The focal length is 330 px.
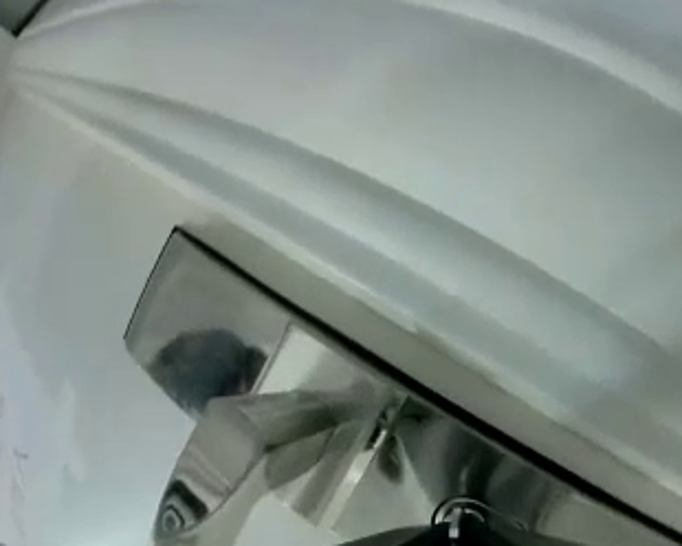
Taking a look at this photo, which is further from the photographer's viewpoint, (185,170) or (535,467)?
(185,170)

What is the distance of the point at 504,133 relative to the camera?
3.47 inches

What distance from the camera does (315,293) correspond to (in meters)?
0.14

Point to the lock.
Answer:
(460, 518)

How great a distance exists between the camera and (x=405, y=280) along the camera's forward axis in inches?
3.89

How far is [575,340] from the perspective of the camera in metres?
0.07

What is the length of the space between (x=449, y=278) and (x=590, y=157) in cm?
5.3

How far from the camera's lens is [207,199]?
0.514ft

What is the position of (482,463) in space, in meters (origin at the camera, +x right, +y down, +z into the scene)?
(0.045, 0.063, 0.091)

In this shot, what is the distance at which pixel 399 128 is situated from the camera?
0.10m

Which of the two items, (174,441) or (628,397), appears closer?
(628,397)

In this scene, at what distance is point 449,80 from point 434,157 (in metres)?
0.03

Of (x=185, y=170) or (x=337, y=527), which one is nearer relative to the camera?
(x=337, y=527)

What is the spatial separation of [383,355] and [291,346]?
1.41 inches

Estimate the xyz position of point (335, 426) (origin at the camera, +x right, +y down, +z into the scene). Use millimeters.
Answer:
(-4, 53, 113)

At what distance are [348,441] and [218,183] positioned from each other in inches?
4.40

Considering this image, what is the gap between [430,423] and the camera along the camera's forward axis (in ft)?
0.34

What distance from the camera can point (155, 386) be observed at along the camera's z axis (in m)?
0.17
